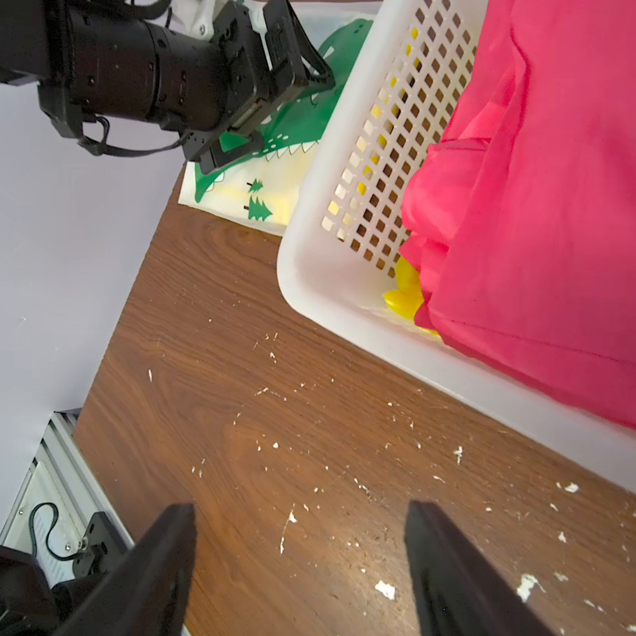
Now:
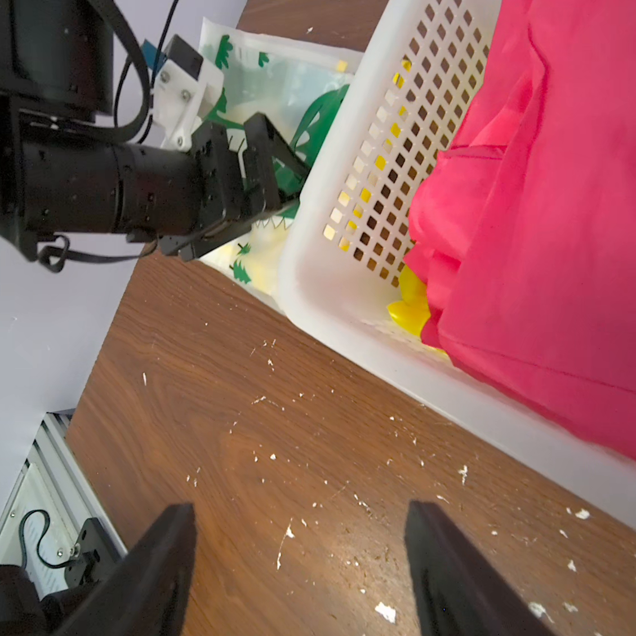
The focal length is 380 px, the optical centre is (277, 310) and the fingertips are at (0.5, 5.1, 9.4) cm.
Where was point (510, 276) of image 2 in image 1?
[494, 257]
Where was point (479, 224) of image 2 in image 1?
[466, 211]
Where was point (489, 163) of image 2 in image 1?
[475, 154]
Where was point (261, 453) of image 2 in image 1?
[264, 443]
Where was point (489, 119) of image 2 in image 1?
[476, 113]
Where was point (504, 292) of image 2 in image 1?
[489, 273]
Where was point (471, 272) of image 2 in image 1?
[458, 255]
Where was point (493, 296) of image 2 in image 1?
[479, 276]
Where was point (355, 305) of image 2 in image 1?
[353, 292]
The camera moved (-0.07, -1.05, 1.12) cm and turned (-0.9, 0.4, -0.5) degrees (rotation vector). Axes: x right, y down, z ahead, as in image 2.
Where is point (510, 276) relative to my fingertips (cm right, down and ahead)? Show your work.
In image 1: (494, 257)
Lens distortion: small, but non-square pixels can throw off triangulation
Estimated depth ≈ 15.9 cm
Right of the camera = (x - centre x) * depth / focal length = (510 - 277) * 15.9 / 380 = 9.7 cm
Down from the camera = (y - centre y) * depth / focal length = (276 - 310) * 15.9 / 380 = -1.4 cm
Offset = (right, down, depth) - fingertips = (9.7, -1.4, 15.9) - (0.5, 5.1, 9.4) = (9.2, -6.5, 6.5) cm
Between the fingers? no
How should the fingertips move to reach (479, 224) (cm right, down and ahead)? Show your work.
In image 1: (466, 211)
Lens distortion: small, but non-square pixels can throw off triangulation
Estimated depth ≈ 17.3 cm
Right of the camera ≈ 9.2 cm
Down from the camera ≈ -3.7 cm
Offset = (right, down, depth) - fingertips = (9.2, -3.7, 17.3) - (0.5, 5.1, 9.4) = (8.7, -8.8, 7.9) cm
Between the fingers? no
